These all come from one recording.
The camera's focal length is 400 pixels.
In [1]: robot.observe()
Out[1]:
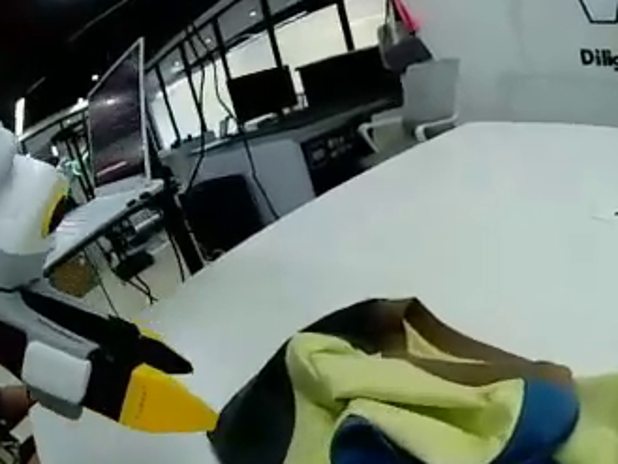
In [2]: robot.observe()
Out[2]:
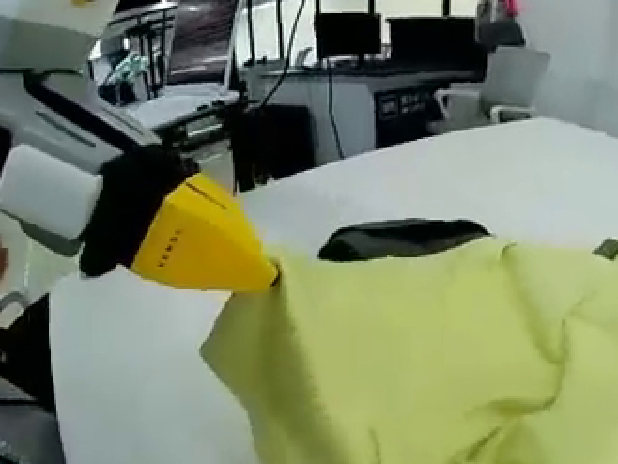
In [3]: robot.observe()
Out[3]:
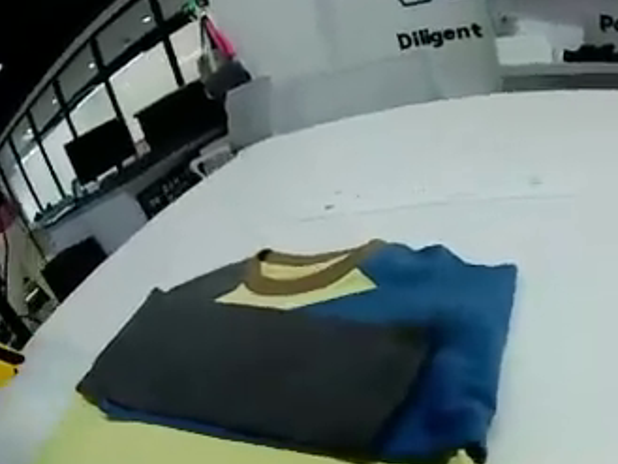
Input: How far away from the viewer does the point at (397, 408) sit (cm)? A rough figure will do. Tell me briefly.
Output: About 18cm.
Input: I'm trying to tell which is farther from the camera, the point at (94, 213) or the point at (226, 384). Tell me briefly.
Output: Farther: the point at (94, 213)
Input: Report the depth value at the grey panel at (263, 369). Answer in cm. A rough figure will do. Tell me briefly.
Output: Maybe 24cm.
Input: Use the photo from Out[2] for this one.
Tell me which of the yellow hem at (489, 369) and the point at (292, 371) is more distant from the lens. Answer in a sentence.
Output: The farther one is the yellow hem at (489, 369).
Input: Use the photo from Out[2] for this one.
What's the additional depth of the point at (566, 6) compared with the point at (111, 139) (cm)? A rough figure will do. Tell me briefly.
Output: Close to 166cm.
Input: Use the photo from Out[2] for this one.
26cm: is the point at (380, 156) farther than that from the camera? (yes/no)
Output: yes
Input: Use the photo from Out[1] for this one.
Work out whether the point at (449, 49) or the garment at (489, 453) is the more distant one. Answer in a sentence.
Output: The point at (449, 49) sits farther back.
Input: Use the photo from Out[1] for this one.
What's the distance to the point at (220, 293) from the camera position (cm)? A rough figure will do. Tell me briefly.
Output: Approximately 47cm.
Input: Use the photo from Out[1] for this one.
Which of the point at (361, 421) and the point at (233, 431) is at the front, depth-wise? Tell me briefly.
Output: The point at (361, 421), by the look of it.
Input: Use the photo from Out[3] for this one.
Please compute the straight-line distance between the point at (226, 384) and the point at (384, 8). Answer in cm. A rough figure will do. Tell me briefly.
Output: Straight line: 261cm.
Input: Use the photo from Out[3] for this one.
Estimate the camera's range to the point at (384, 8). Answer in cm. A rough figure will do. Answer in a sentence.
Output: I'd estimate 227cm.
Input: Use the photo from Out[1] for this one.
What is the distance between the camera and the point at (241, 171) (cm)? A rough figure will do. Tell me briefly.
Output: About 253cm.
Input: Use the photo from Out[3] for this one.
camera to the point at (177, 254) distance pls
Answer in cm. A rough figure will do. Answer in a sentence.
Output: Its depth is about 53cm.
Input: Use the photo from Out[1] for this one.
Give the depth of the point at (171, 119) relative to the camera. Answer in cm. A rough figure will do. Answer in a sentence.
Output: Its depth is about 595cm.
